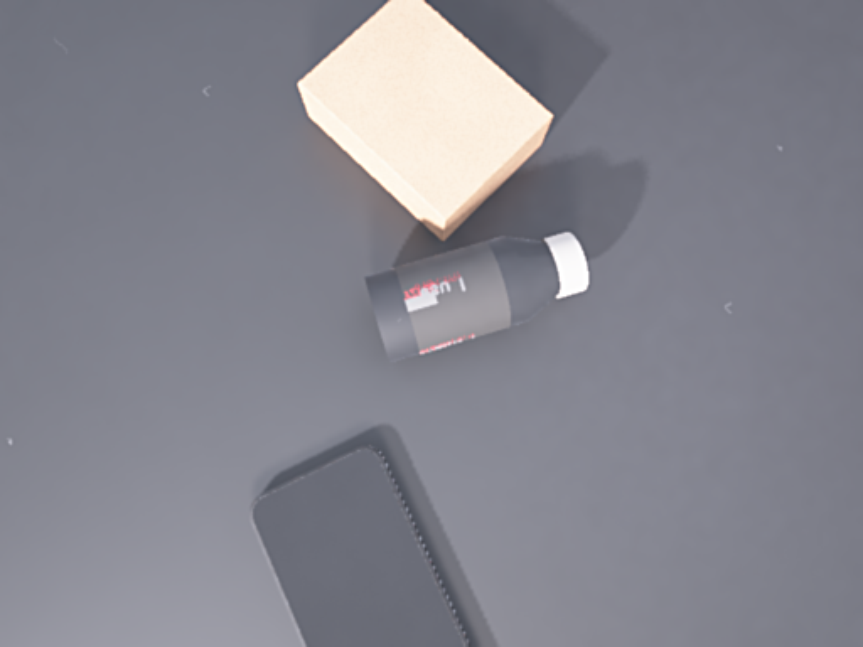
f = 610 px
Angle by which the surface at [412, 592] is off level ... 0°
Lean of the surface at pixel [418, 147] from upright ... 90°
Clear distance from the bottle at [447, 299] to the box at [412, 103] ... 0.013 m
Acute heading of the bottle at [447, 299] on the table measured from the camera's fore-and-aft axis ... 68°
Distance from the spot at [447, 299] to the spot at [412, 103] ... 0.104 m
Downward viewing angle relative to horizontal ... 80°
